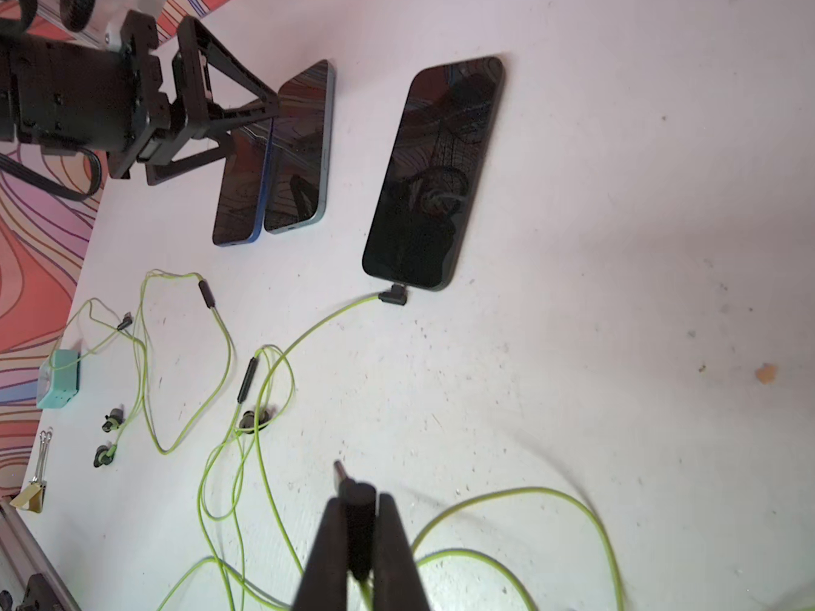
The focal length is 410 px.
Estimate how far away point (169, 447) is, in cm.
40.1
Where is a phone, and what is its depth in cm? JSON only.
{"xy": [443, 131], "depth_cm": 28.3}
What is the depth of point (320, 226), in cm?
34.5
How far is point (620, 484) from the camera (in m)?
0.184
